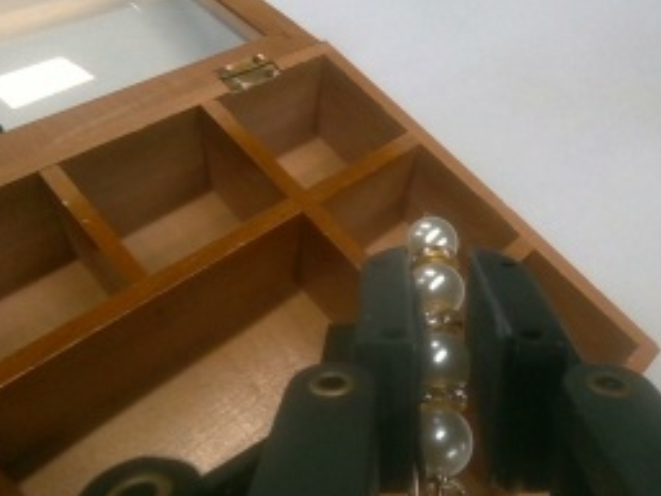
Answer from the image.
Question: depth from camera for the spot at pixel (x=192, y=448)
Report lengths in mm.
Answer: Somewhere near 203 mm.

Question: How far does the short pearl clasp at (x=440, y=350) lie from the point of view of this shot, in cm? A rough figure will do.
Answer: About 9 cm.

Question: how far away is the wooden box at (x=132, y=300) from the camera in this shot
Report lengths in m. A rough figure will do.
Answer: Its depth is about 0.18 m.

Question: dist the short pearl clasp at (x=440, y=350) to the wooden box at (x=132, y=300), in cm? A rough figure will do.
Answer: Straight line: 12 cm.

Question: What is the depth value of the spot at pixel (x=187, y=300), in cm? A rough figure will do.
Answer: About 19 cm.

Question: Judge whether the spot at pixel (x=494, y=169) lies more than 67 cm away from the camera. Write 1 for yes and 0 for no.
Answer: 0

